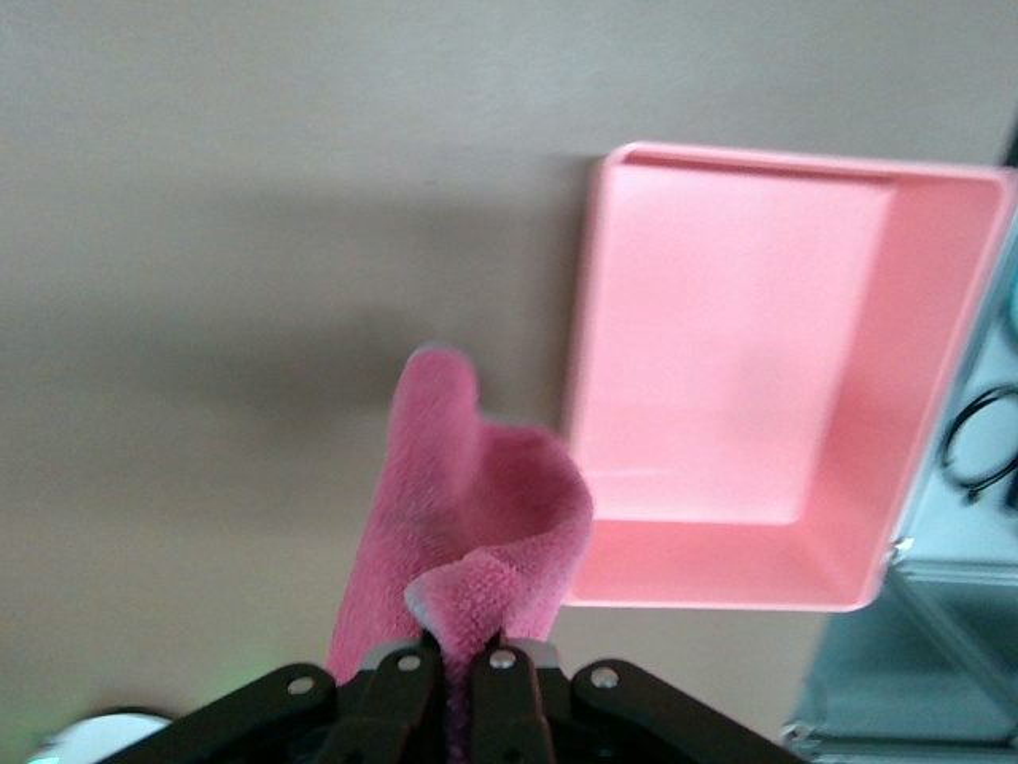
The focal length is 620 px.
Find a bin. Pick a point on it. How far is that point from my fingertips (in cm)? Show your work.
Where the fingertips would meet: pixel (472, 608), depth ≈ 16.4 cm
Bin: pixel (740, 374), depth ≈ 49.6 cm
Ahead = object depth - fingertip depth = 49.6 - 16.4 = 33.2 cm
Right of the fingertips ≈ 19.4 cm
Down from the fingertips ≈ -6.8 cm
Total distance = √(ahead² + right² + down²) = √(33.2² + 19.4² + (-6.8)²) = 39.0 cm
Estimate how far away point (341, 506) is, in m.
0.527
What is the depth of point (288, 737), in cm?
10.2
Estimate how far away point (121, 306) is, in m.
0.454
